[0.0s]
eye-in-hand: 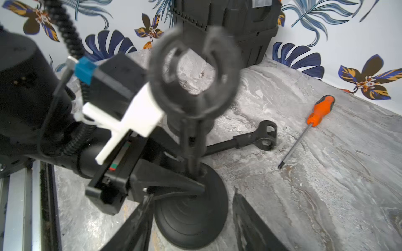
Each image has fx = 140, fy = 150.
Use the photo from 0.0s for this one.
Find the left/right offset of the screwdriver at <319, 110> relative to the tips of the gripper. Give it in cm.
29.5 to the right
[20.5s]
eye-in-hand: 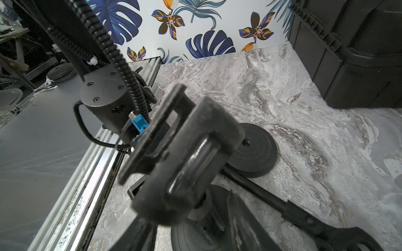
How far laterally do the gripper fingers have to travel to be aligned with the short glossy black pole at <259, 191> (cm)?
9.9 to the right
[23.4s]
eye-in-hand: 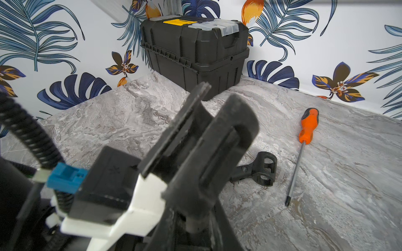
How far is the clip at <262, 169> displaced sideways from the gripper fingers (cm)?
11.5 to the right
